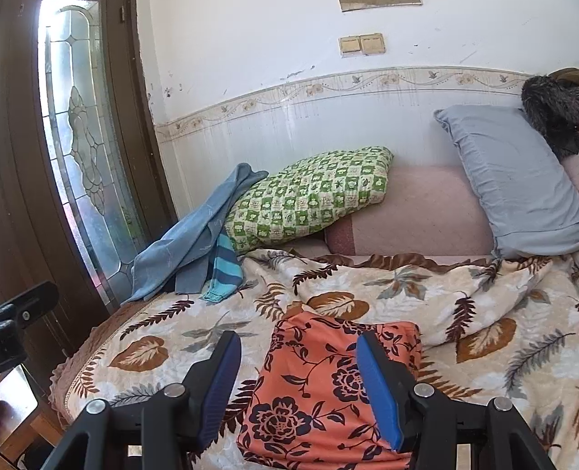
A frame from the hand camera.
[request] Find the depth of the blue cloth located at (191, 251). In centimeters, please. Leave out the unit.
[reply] 78.7
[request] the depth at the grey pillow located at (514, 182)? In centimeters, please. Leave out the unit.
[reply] 58.5
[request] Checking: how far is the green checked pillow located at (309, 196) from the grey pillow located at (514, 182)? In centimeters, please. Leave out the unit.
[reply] 61.4
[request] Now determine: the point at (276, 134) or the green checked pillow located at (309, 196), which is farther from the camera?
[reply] point at (276, 134)
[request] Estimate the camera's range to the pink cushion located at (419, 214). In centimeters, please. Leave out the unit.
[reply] 77.6
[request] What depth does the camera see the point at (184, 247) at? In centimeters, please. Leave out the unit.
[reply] 77.8
